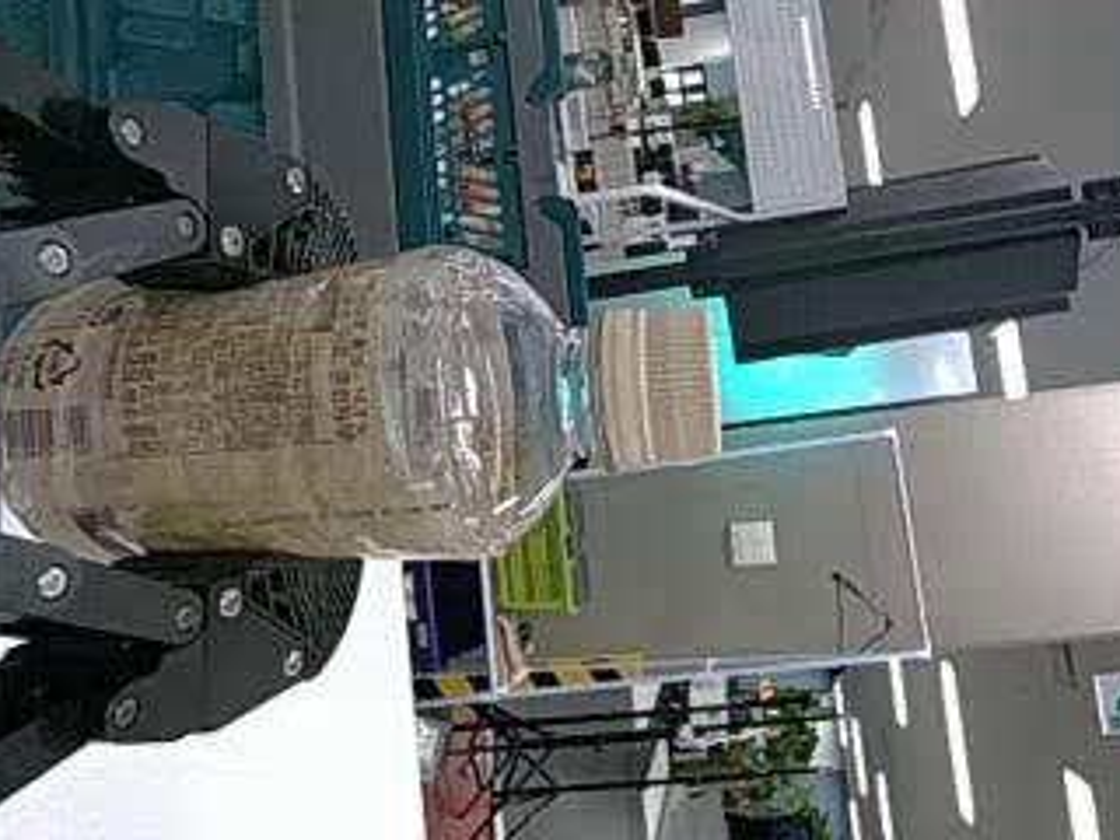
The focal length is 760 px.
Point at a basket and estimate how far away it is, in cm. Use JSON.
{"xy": [474, 103], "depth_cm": 58.6}
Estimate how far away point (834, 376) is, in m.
2.256
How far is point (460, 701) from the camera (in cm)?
223.6
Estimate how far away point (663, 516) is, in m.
2.265
